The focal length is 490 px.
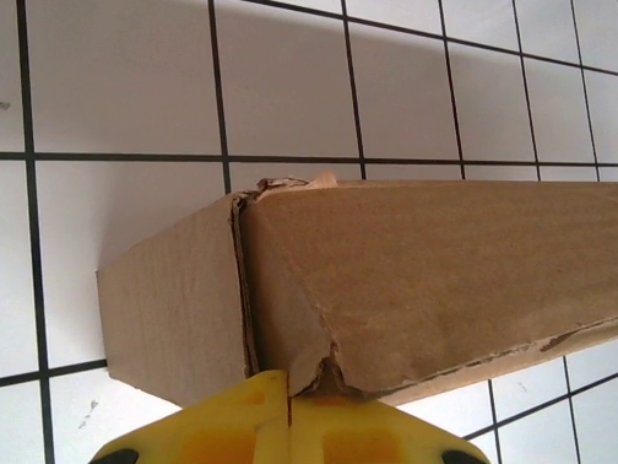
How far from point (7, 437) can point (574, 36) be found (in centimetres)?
57.2

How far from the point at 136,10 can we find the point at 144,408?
0.675 feet

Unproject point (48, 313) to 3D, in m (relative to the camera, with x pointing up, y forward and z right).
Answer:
(-0.037, 0.215, -0.119)

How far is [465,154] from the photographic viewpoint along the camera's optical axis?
386mm

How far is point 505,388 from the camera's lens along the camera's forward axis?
1.255ft

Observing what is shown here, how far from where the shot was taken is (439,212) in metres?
0.119

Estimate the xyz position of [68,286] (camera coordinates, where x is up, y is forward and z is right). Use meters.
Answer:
(-0.026, 0.220, -0.113)

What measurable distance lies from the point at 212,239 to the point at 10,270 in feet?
0.489

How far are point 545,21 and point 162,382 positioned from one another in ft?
1.595

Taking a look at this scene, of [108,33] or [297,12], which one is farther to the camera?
[297,12]

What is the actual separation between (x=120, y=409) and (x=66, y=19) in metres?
0.193

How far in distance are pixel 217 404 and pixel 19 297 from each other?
17.5 centimetres

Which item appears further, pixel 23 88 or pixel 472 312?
pixel 23 88

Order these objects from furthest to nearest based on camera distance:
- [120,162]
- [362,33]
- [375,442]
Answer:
[362,33]
[120,162]
[375,442]

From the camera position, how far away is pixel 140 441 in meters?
0.066

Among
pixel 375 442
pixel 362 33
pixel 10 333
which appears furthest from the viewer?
pixel 362 33

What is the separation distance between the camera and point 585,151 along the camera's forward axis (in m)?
0.485

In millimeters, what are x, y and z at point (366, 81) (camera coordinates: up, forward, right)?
(104, 336, 39)

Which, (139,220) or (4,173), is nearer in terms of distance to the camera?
(4,173)

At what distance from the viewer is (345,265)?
0.310 ft

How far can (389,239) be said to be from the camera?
10.5 centimetres

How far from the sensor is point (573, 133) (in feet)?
1.561

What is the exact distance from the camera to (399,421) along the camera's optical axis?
7.3 cm
